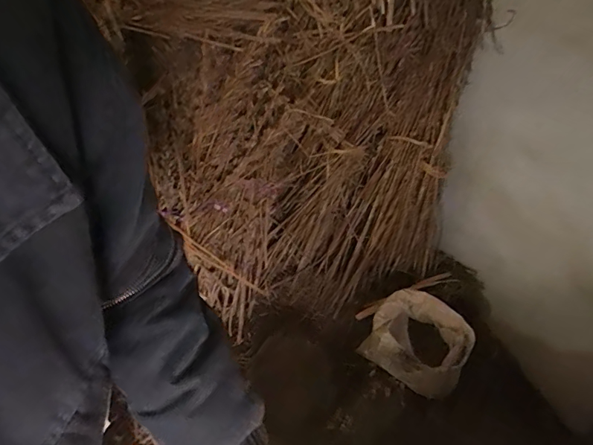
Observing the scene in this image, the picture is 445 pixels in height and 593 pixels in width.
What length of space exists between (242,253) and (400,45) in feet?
2.725

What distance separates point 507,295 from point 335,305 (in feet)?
2.105

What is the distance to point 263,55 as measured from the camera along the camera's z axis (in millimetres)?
1277

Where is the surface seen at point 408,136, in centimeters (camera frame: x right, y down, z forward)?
(37.5, -29.0, 147.7)

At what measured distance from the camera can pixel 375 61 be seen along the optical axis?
4.437 ft

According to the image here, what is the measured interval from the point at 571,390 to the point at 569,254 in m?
0.465

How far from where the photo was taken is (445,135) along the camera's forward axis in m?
1.530

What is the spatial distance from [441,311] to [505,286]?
40.2cm

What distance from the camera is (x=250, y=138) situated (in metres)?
1.308

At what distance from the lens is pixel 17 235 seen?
187 millimetres

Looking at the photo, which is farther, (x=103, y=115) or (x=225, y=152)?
(x=225, y=152)

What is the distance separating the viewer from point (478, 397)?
151.8cm

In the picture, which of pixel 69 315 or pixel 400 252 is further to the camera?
pixel 400 252

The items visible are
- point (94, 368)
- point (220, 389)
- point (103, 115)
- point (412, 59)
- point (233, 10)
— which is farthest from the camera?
point (412, 59)

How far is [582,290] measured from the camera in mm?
1458

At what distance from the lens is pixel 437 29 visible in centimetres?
132.2

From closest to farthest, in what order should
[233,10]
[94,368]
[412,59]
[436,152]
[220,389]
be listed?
[94,368]
[220,389]
[233,10]
[412,59]
[436,152]

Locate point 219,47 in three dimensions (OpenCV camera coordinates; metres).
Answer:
(-0.219, -0.494, 1.221)

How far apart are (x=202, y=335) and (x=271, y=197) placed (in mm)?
1069

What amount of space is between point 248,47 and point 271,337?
3.098 ft

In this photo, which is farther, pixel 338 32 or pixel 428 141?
pixel 428 141

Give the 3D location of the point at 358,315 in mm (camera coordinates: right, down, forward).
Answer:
(228, 343, 1612)

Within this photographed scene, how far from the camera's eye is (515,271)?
162.3 centimetres
